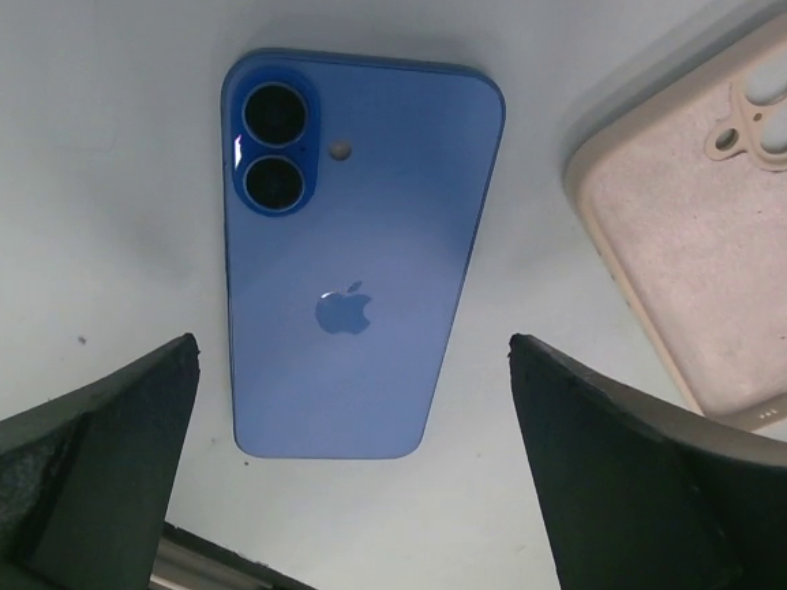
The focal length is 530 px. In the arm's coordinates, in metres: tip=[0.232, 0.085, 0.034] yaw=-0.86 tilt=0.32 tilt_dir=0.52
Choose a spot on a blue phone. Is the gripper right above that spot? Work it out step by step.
Blue phone: at (358, 157)
Where the gripper would land: (348, 308)
Gap right in the image ≈ 0.003 m
Gap up in the image ≈ 0.049 m
Image right, in the arm's axes = (cos(yaw), sin(yaw)) = (cos(-0.86), sin(-0.86)) = (0.652, -0.758)
Image up, in the arm's axes = (-sin(yaw), cos(yaw)) = (0.758, 0.652)
Move = gap right · image right + gap up · image up = 0.003 · (0.652, -0.758) + 0.049 · (0.758, 0.652) = (0.039, 0.030) m
New position = tip + move = (0.232, 0.085) + (0.039, 0.030) = (0.271, 0.115) m
Distance to move = √(0.039² + 0.030²) = 0.049 m
Lined up (within 0.02 m)? 0.049 ≥ 0.02, so no
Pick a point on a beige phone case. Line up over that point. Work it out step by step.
Beige phone case: at (678, 191)
Where the gripper would land: (348, 308)
Gap right in the image ≈ 0.096 m
Gap up in the image ≈ 0.035 m
Image right, in the arm's axes = (cos(yaw), sin(yaw)) = (cos(-0.86), sin(-0.86)) = (0.652, -0.758)
Image up, in the arm's axes = (-sin(yaw), cos(yaw)) = (0.758, 0.652)
Move = gap right · image right + gap up · image up = 0.096 · (0.652, -0.758) + 0.035 · (0.758, 0.652) = (0.089, -0.050) m
New position = tip + move = (0.232, 0.085) + (0.089, -0.050) = (0.321, 0.035) m
Distance to move = √(0.089² + (-0.050)²) = 0.102 m
Lined up to begin with (within 0.02 m)? 0.102 ≥ 0.02, so no
